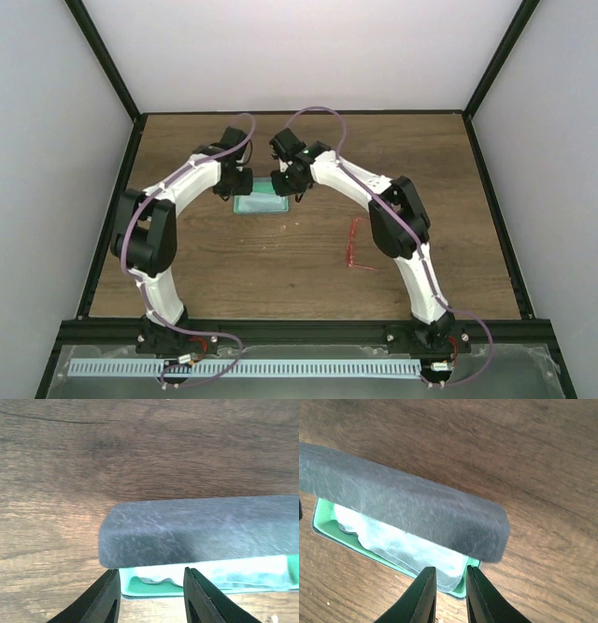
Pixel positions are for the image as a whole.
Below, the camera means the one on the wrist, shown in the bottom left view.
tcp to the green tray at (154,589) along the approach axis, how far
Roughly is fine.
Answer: approx. 0.04 m
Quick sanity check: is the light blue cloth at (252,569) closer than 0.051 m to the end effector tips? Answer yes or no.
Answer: no
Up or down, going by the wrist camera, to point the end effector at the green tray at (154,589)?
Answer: down
